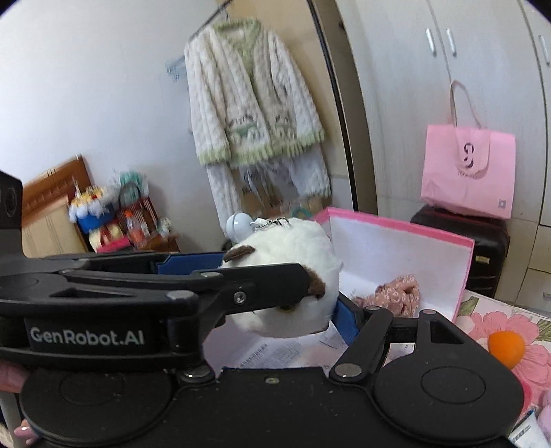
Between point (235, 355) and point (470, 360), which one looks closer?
point (470, 360)

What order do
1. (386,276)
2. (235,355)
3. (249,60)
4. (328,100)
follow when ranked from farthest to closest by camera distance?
(328,100), (249,60), (386,276), (235,355)

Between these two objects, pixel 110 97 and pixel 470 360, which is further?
pixel 110 97

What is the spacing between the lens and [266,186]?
1.651 m

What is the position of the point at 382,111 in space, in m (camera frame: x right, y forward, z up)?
(0.403, 0.797, 0.467)

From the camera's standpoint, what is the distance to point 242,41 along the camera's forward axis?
830mm

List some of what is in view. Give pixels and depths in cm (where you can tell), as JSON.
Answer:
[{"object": "plush", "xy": [292, 244], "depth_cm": 12.8}, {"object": "cream cardigan", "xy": [251, 97], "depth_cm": 90.3}, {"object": "box", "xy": [461, 276]}, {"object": "orange ball", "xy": [506, 348]}]

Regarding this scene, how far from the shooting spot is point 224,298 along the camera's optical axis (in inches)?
3.44

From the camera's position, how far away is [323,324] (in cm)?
12.3

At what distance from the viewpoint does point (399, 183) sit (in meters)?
0.889

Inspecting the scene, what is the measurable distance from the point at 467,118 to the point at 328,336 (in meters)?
0.811

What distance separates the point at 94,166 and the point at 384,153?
142.8 centimetres

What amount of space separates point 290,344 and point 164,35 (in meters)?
1.743

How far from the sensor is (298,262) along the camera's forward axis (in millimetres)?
122

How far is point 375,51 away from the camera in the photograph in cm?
67.6

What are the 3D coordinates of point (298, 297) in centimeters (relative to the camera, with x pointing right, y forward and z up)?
(1.2, 11.7, -2.7)

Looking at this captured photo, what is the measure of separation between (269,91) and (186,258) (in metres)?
1.008

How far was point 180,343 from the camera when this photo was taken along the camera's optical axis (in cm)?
6.2
